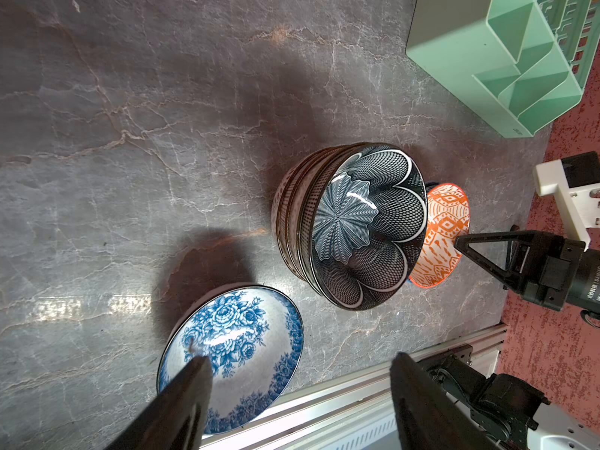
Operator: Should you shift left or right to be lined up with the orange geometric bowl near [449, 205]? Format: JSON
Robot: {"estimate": "right"}
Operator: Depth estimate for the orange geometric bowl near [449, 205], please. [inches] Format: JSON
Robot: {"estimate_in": 12.2}
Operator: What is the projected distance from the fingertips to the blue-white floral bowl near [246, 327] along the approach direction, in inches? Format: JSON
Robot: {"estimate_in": 4.6}
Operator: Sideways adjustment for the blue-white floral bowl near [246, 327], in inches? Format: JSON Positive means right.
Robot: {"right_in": -2.1}
